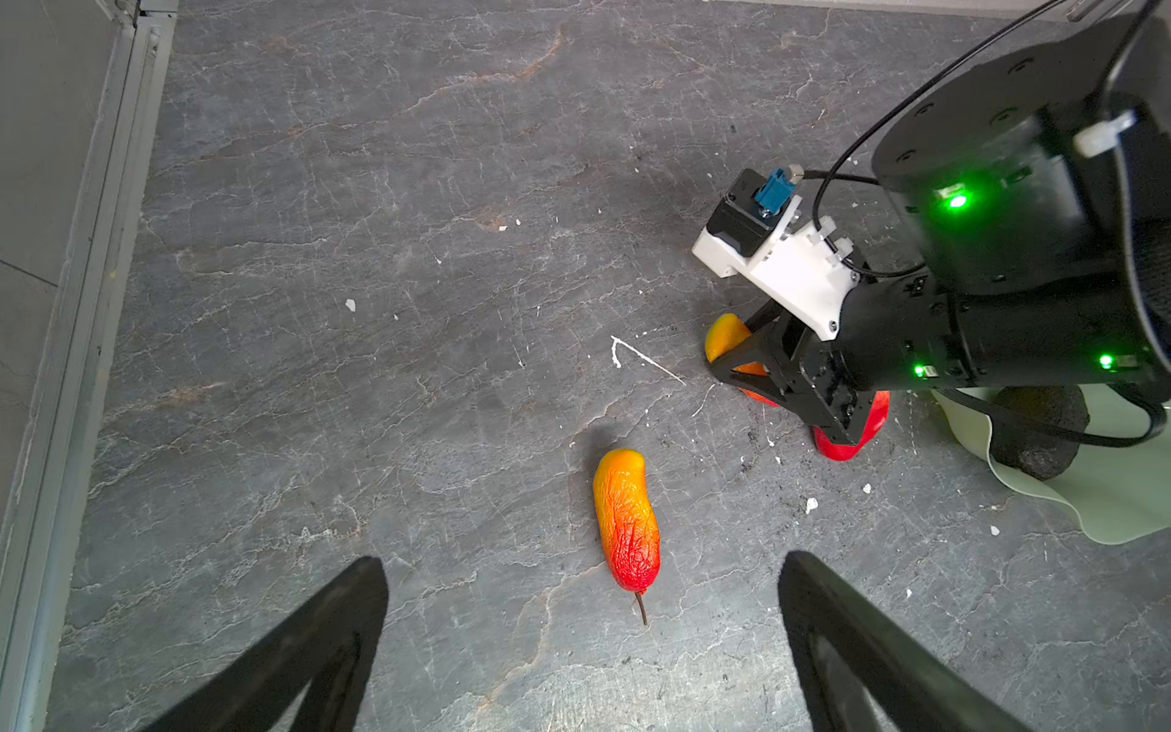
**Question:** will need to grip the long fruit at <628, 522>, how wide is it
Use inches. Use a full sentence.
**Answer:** The real-world width of the long fruit at <628, 522> is close to 1.4 inches.

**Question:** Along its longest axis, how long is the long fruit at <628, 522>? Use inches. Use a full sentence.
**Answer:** The longest visible dimension of the long fruit at <628, 522> is 4.4 inches.

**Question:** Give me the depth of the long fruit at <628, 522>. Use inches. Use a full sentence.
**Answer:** The long fruit at <628, 522> has a depth from the camera of 10.0 inches.

